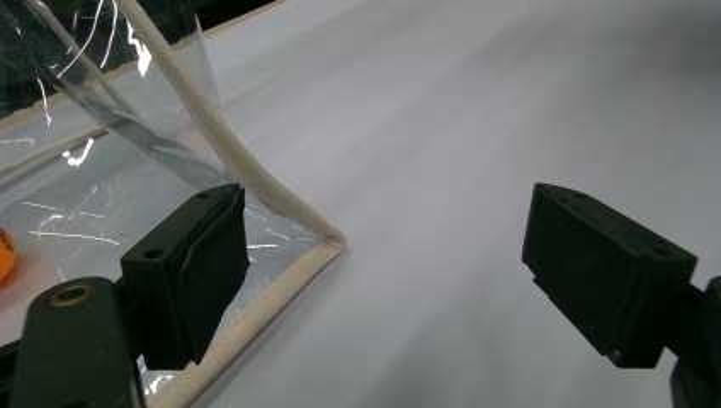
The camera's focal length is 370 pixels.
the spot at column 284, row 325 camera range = 15 centimeters
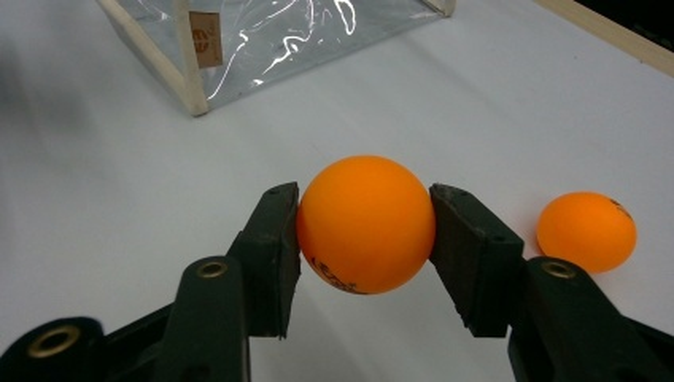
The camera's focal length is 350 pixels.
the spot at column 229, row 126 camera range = 22 centimeters
